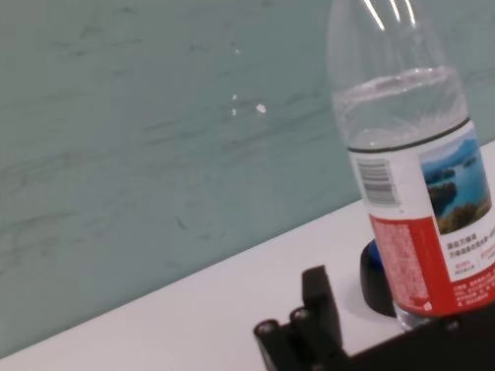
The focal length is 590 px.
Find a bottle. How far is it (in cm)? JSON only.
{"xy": [399, 99], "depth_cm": 27.4}
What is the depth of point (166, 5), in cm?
51.9
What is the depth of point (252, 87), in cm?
55.8
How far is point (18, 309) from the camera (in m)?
0.499
